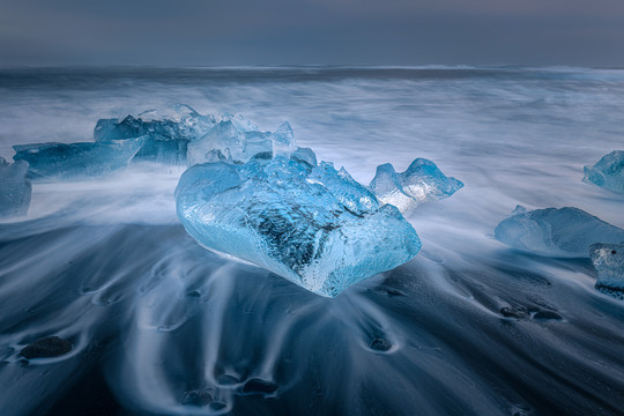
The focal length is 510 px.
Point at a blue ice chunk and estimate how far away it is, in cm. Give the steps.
Location: (294, 221)
Edge pixels: (176, 191), (416, 251)
Size in the image = √((416 − 176)² + (251 − 191)²) = 247 px
Physical size ≈ 85.0 cm
Depth = focal length × physical size / size in the image = 510 × 85.0 / 247 = 175.5 cm
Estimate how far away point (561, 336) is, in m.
1.52
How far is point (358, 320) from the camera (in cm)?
158.1
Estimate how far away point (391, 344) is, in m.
1.47
